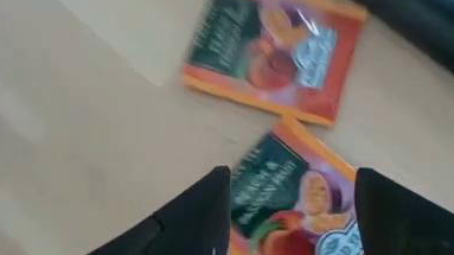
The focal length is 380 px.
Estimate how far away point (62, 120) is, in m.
0.18
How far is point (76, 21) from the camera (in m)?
0.19
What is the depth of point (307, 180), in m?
0.17
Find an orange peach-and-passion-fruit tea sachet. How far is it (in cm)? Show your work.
Position in the image: (276, 36)
Edge pixels: (201, 25), (348, 68)
Span in the image = sqrt((348 - 201)^2 + (68 - 25)^2) = 153 px
Physical span ≈ 7.4 cm
Depth = focal length * physical span / span in the image = 380 * 7.4 / 153 = 18.4 cm
